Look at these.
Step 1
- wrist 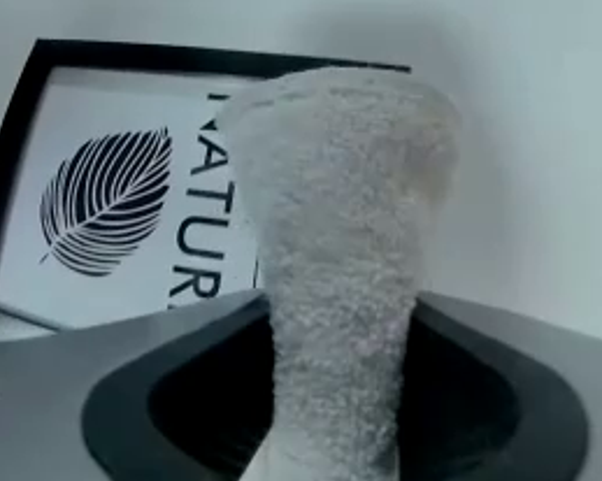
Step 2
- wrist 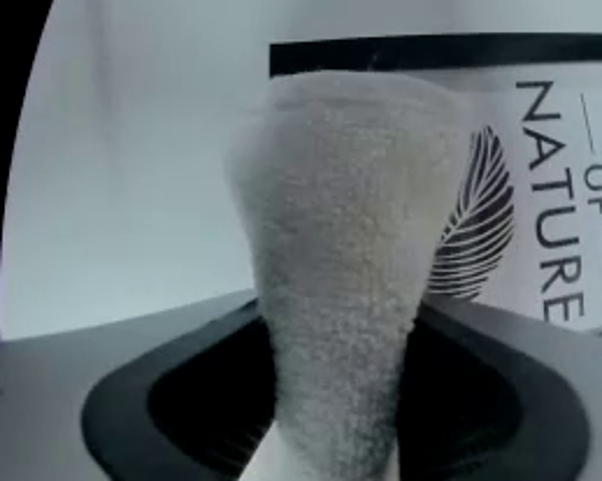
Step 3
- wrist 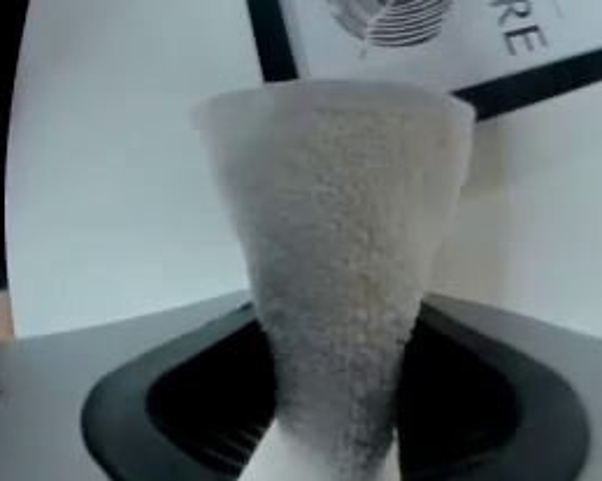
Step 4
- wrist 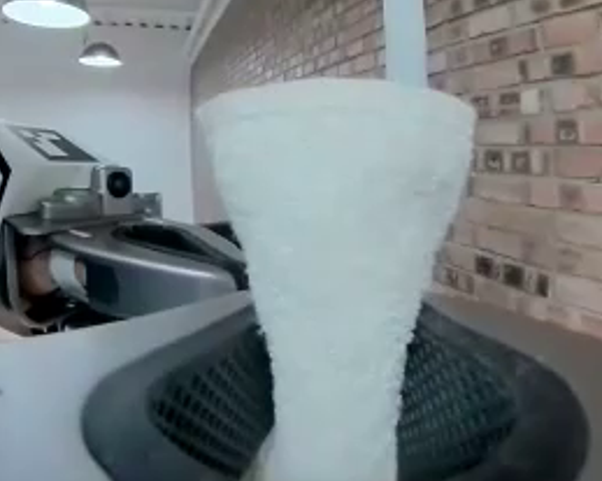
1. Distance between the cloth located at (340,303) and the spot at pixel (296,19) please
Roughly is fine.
around 1631 millimetres
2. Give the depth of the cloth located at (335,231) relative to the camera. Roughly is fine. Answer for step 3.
around 82 millimetres
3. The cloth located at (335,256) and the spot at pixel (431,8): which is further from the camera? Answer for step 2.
the spot at pixel (431,8)
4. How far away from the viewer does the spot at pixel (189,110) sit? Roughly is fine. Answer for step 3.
around 138 millimetres
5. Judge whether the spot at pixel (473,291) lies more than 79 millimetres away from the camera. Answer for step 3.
yep
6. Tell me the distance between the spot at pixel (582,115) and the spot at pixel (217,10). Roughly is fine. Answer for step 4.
around 3096 millimetres
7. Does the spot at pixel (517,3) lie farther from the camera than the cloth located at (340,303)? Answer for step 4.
yep
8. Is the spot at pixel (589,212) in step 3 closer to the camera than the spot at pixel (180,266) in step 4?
yep
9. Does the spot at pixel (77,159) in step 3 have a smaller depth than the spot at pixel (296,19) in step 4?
yep
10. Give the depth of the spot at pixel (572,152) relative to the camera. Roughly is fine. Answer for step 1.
around 149 millimetres
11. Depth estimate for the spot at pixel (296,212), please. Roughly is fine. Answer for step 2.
around 89 millimetres
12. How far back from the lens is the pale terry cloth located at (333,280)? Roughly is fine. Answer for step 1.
around 92 millimetres
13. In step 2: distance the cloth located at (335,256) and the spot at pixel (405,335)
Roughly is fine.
around 28 millimetres
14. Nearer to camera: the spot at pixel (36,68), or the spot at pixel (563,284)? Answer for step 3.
the spot at pixel (563,284)
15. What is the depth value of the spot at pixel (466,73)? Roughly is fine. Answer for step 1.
around 151 millimetres
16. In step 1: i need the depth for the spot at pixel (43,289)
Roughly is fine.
around 149 millimetres
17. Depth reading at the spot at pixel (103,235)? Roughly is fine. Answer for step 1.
around 149 millimetres
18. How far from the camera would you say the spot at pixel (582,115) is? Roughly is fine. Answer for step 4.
around 466 millimetres
